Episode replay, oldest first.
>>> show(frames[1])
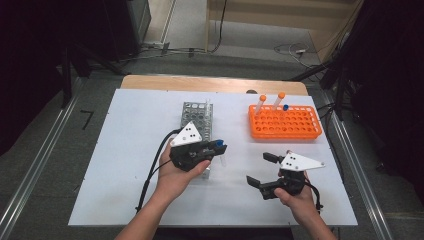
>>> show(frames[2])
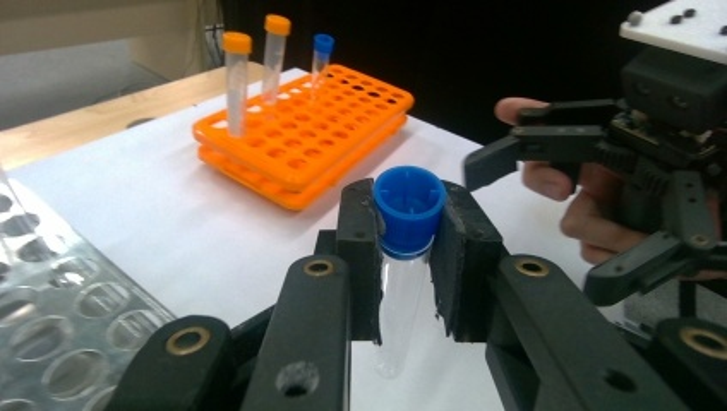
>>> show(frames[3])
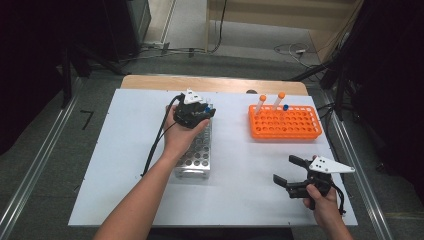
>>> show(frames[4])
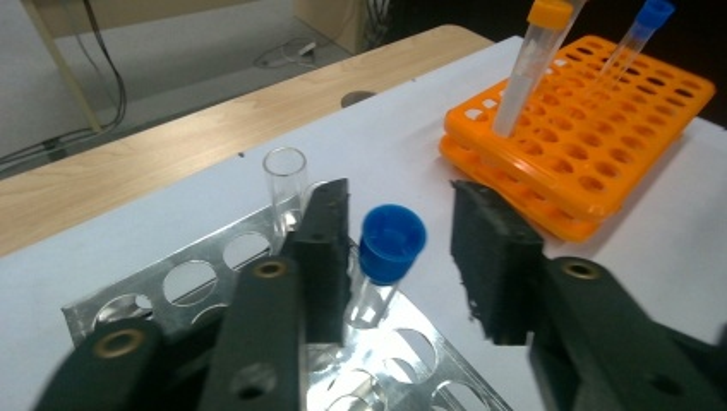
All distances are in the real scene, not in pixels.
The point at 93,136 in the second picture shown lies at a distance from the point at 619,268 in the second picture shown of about 48.2 cm.
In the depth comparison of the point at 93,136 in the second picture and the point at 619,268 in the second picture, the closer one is the point at 619,268 in the second picture.
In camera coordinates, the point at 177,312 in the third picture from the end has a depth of 24.4 cm.
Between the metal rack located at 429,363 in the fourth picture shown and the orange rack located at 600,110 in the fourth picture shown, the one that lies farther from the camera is the orange rack.
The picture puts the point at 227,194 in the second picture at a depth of 33.9 cm.
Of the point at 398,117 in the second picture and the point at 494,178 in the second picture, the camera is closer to the point at 494,178 in the second picture.
